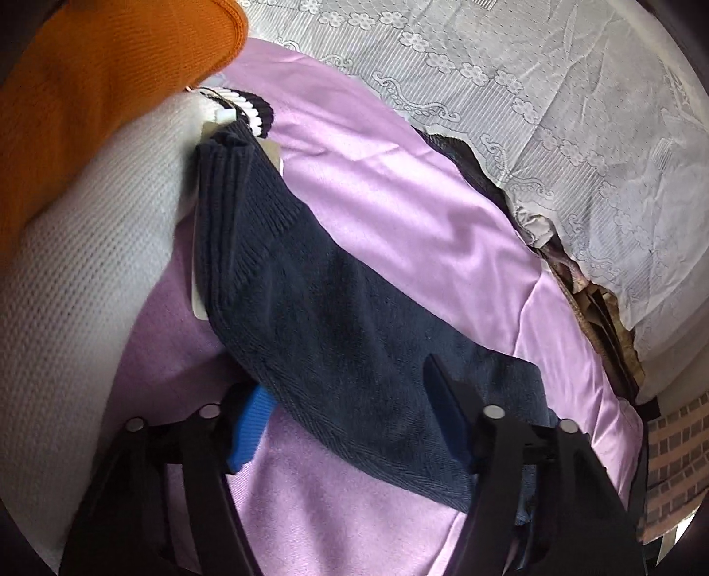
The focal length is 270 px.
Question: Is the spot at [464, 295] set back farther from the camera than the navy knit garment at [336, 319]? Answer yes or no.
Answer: Yes

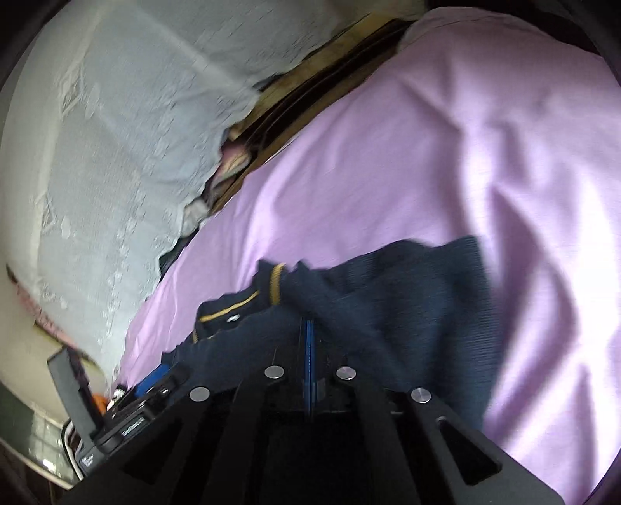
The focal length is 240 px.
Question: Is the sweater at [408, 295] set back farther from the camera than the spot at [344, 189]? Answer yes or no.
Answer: No

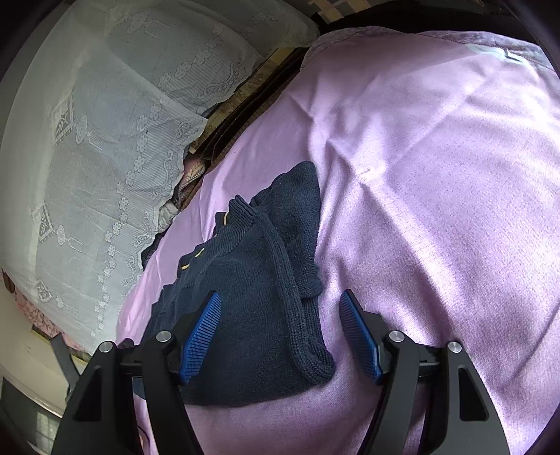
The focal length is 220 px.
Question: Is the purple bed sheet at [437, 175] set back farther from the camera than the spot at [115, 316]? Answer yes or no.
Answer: No

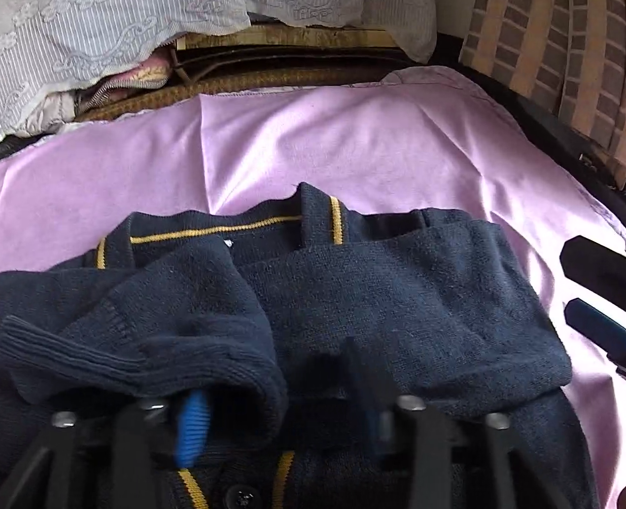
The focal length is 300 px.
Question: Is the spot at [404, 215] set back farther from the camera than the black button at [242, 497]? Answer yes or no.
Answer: Yes

